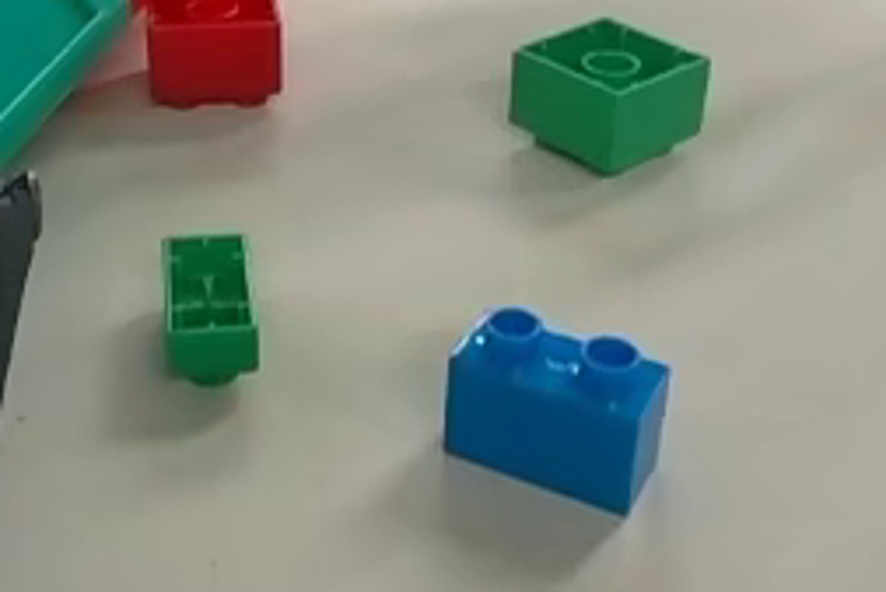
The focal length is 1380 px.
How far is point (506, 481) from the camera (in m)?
0.22
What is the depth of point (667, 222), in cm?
30.0
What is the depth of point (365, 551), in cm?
21.0
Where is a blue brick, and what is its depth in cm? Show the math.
Pixel: (551, 408)
Endpoints: (449, 366), (660, 441)
Apparent size = sqrt((660 - 449)**2 + (441 - 366)**2) = 224 px
Actual size ~ 3.5 cm
Distance from the camera = focal length * actual size / apparent size = 1380 * 3.5 / 224 = 21.6 cm
